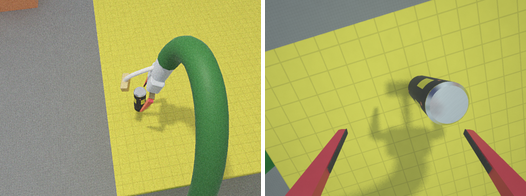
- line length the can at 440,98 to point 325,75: 23 centimetres.
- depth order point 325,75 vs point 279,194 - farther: Point 279,194.
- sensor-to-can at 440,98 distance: 14 centimetres.
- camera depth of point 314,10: 78 centimetres.
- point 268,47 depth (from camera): 81 centimetres.
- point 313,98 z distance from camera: 27 centimetres.
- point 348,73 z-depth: 26 centimetres.
